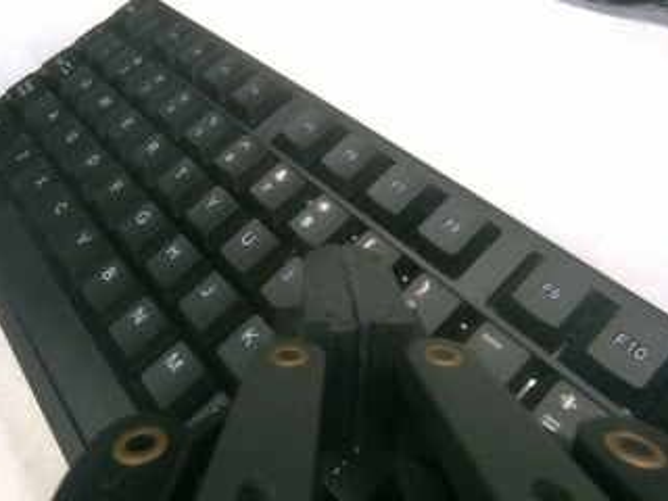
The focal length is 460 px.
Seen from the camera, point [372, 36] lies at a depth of 7.9in.
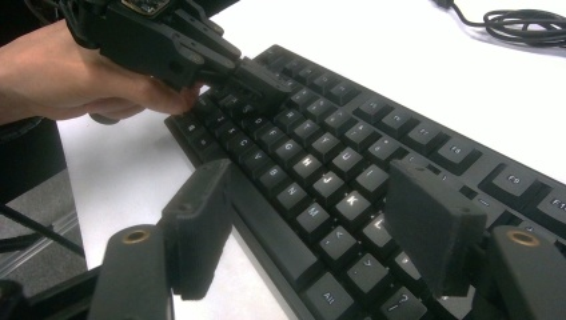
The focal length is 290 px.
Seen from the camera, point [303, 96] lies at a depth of 8.4in.
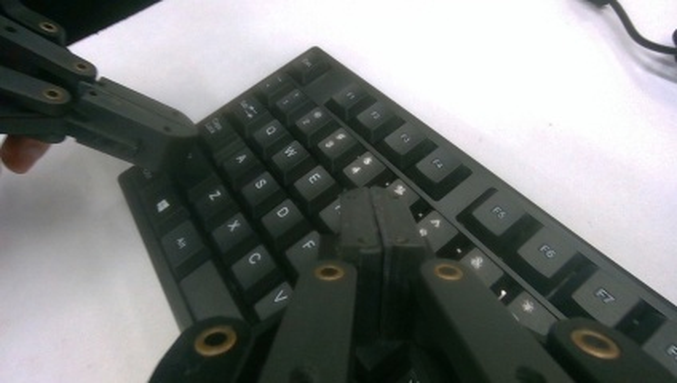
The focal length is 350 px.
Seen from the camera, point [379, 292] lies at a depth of 3.1in.
